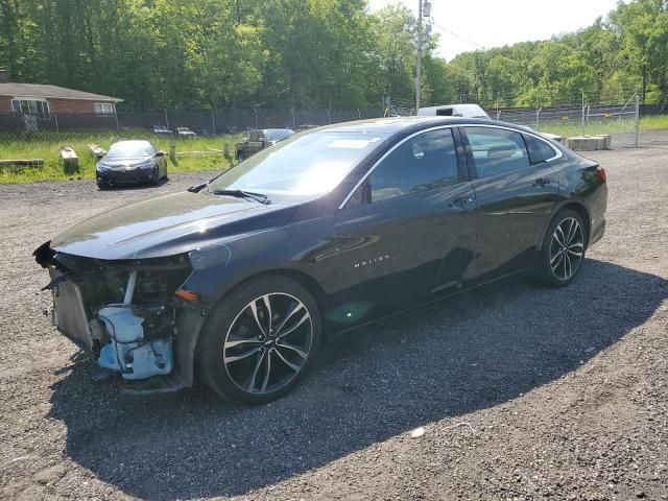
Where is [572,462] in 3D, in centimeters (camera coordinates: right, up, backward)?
(118, -105, -255)

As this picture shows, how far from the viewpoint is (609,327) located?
4.09 meters

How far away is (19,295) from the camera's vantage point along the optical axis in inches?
206

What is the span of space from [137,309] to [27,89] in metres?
45.5

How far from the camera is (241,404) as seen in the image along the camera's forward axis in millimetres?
3139

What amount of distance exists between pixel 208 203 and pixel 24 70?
61.1 metres

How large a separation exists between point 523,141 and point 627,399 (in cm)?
253

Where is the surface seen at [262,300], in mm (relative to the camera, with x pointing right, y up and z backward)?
(-430, -298, -3098)

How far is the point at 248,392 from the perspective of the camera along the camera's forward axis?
313 cm

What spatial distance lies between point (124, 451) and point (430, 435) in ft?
5.44

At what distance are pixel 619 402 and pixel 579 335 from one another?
3.12 feet

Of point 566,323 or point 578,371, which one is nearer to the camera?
point 578,371

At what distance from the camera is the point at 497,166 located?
4.43 meters

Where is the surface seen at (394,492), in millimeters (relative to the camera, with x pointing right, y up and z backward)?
(280, -1129, -2406)

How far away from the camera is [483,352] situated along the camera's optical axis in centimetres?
377

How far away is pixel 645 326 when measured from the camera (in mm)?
4078

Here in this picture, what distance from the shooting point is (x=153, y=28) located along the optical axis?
2174 inches

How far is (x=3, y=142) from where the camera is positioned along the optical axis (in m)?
21.5

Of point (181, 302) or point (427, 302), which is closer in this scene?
point (181, 302)

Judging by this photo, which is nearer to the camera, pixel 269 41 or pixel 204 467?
pixel 204 467

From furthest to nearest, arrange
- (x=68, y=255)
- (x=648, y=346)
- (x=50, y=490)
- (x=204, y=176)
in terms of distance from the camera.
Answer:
(x=204, y=176) → (x=648, y=346) → (x=68, y=255) → (x=50, y=490)

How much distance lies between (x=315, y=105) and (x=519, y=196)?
64.4 m

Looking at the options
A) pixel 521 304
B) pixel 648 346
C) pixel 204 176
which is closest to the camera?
pixel 648 346
